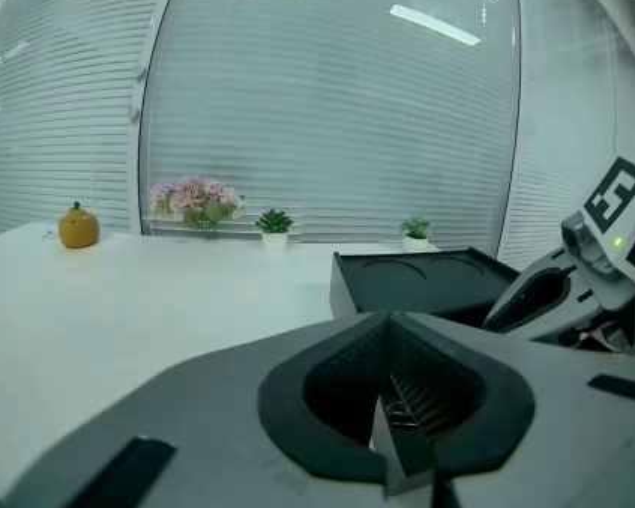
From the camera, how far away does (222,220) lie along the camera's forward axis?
1.746 ft

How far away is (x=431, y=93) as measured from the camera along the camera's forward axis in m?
0.44

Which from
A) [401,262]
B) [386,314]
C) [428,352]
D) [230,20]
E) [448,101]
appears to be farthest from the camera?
[448,101]

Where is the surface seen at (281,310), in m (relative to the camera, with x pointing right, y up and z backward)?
(-0.050, -0.078, -0.325)

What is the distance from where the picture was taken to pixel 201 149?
1.573 ft

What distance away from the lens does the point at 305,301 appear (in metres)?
0.35

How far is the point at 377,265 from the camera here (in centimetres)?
30.3

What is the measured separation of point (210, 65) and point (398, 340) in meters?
0.62

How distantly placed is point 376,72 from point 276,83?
240 millimetres

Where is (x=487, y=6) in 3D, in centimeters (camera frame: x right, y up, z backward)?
(48.6, 77.1, -30.8)

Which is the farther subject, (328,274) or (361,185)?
(361,185)

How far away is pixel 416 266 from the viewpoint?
0.990 ft

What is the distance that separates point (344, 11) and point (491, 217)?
0.75 meters

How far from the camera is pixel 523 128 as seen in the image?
0.46 metres

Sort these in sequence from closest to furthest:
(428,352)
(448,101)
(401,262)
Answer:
1. (428,352)
2. (401,262)
3. (448,101)

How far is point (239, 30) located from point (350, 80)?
294 millimetres

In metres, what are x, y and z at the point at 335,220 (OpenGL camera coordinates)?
(0.043, 0.083, -0.560)

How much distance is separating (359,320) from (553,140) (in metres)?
1.02

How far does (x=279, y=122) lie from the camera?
1.526 ft

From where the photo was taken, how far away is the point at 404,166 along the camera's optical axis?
0.51 m

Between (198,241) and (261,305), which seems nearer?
(261,305)

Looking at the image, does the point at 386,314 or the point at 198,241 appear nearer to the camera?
the point at 386,314

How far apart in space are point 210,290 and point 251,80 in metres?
0.44
